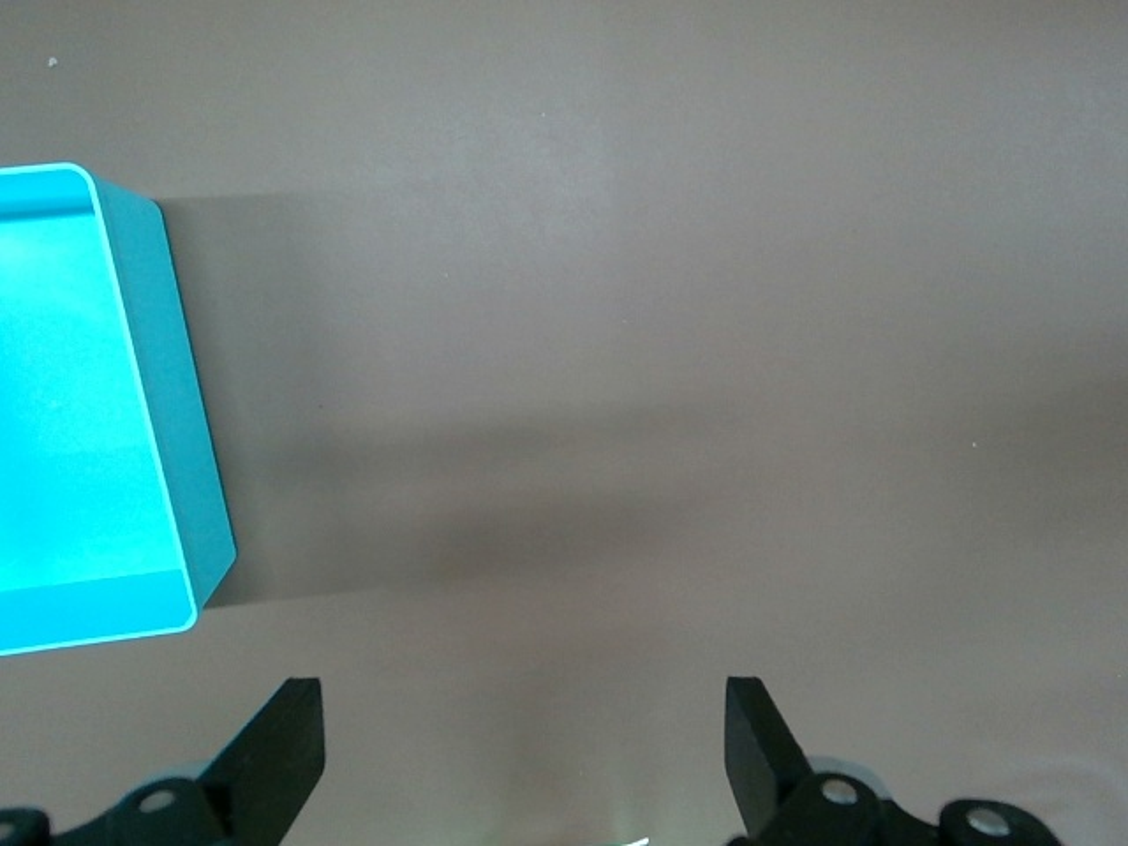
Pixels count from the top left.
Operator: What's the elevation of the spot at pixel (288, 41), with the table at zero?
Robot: 0.0 centimeters
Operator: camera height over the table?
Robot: 56.3 centimeters
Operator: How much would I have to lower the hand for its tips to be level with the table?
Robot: 41.7 centimeters
